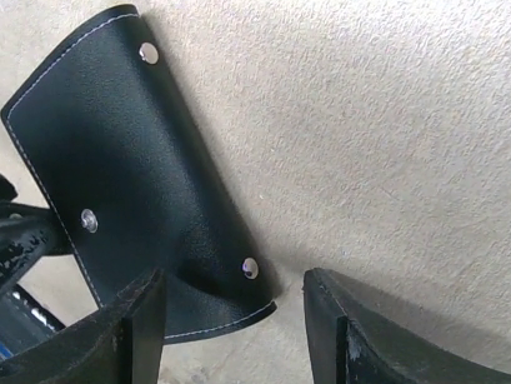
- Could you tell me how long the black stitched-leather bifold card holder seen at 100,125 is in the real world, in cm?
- approx. 10.5 centimetres
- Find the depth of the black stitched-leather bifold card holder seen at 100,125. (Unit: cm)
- approx. 15.7 centimetres
